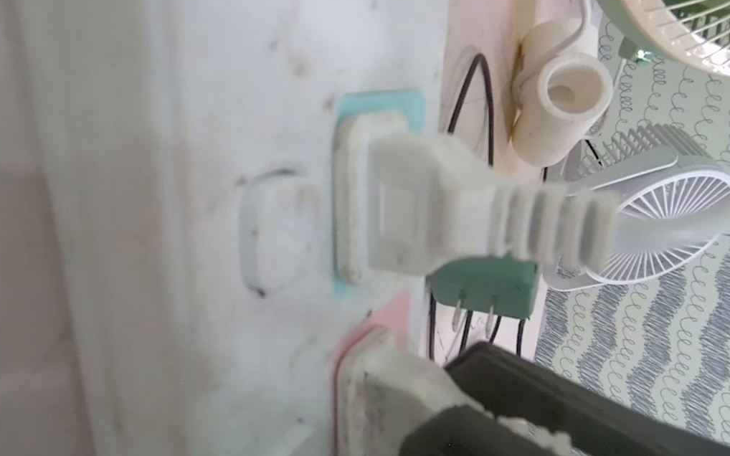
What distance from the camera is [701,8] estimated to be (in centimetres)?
30.5

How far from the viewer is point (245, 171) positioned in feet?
0.196

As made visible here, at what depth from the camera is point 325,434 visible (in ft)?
0.292

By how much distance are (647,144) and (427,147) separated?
1.295ft

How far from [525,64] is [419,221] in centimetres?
20.3

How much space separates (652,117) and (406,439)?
2.030 ft

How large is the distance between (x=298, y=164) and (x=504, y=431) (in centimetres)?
5.5

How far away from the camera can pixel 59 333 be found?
6.7 cm

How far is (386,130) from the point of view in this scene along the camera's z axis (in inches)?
3.28

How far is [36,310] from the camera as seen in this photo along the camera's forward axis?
6.3 cm

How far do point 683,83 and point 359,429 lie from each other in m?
0.631

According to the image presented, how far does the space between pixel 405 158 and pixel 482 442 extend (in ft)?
0.154

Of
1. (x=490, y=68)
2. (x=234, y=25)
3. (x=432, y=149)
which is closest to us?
(x=234, y=25)

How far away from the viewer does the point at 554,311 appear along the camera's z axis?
2.083 ft

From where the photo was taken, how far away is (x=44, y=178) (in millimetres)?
61

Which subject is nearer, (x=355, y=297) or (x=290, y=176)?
(x=290, y=176)

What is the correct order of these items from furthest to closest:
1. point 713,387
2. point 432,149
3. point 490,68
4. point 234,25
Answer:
point 713,387 > point 490,68 > point 432,149 > point 234,25

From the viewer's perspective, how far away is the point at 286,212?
6.7 centimetres

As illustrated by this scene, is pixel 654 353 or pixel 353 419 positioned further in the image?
pixel 654 353

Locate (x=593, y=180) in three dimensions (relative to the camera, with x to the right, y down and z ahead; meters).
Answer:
(0.182, -0.034, 0.402)

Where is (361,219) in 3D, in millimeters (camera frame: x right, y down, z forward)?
(-1, -1, 83)

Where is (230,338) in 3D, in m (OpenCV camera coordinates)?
(-0.019, 0.014, 0.064)

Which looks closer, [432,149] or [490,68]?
[432,149]
